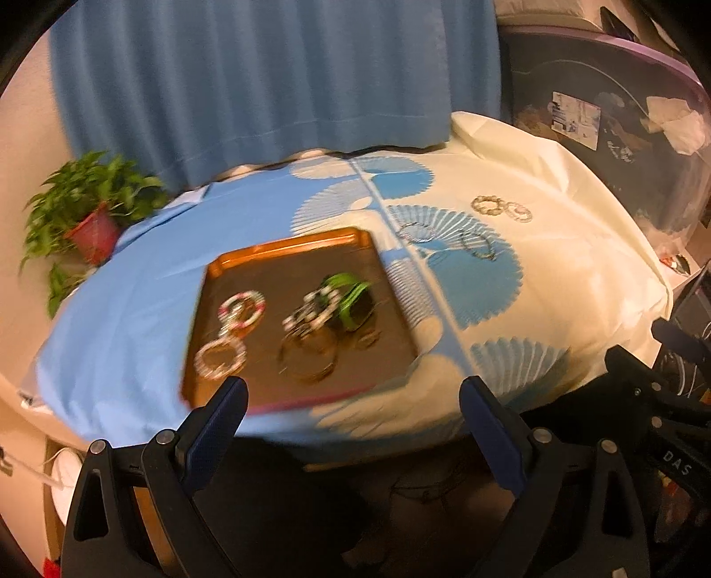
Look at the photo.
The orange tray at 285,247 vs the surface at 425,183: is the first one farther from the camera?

no

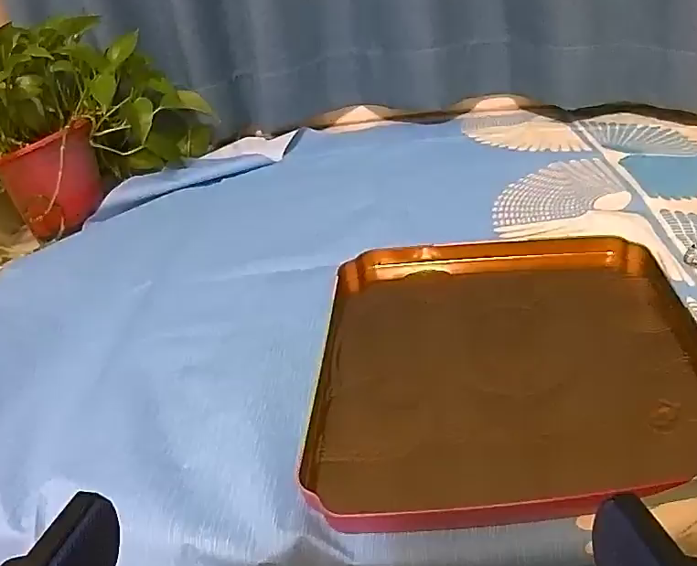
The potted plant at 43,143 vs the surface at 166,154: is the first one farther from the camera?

no

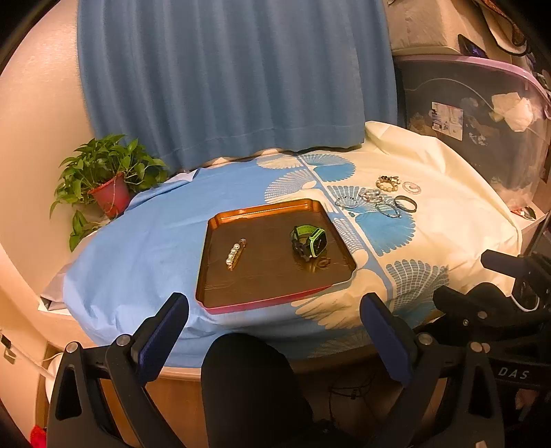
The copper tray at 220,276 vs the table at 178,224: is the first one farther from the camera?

no

